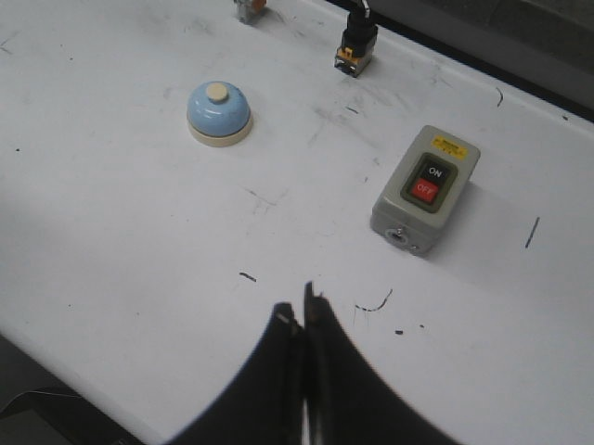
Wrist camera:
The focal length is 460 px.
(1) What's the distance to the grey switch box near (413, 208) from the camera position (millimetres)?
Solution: 362 mm.
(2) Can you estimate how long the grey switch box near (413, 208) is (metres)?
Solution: 0.107 m.
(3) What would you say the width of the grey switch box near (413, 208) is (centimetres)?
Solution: 5.4 cm.
